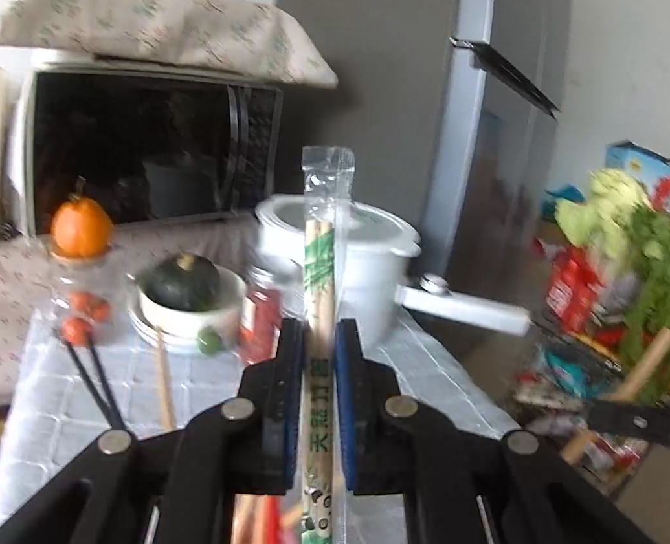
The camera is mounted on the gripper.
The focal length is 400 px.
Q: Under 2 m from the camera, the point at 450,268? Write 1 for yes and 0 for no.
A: 1
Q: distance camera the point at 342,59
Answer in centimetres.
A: 77.7 cm from the camera.
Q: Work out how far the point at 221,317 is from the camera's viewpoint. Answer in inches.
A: 18.8 in.
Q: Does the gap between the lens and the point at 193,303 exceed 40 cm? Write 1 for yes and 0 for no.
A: 1
